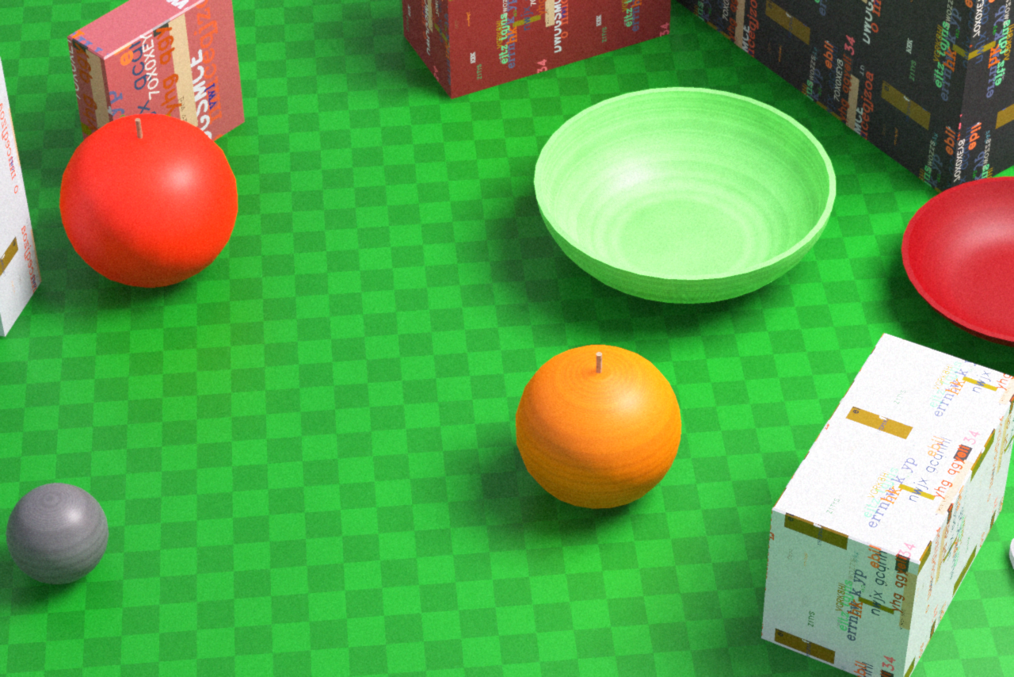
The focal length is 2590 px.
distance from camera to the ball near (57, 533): 1.07 metres
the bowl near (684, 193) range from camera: 1.28 metres
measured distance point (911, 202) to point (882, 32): 0.09 metres
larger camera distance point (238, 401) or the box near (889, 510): Point (238, 401)
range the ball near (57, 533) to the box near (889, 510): 0.34 metres
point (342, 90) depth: 1.35 metres
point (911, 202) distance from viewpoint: 1.28 metres
